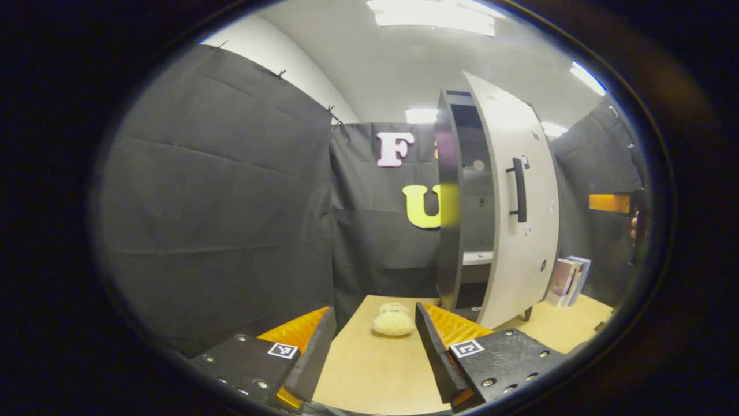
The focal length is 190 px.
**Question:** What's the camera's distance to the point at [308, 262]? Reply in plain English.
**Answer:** The point at [308, 262] sits about 0.989 metres away.

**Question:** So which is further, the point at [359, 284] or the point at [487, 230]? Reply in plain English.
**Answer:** The point at [359, 284] is farther.

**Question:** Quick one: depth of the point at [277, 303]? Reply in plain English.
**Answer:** I'd say 0.722 metres.

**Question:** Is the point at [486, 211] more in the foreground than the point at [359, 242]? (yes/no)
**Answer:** Yes

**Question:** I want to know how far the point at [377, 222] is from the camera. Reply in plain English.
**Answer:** Roughly 1.211 metres.

